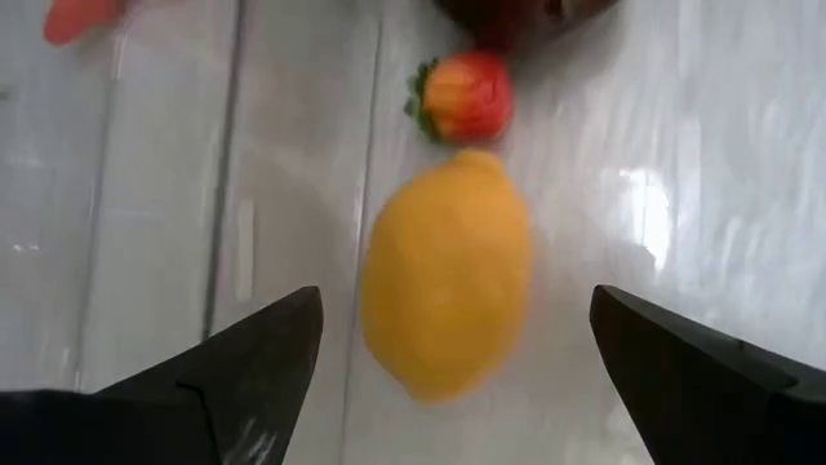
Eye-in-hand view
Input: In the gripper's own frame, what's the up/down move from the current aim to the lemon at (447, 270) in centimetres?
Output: 0.9 cm up
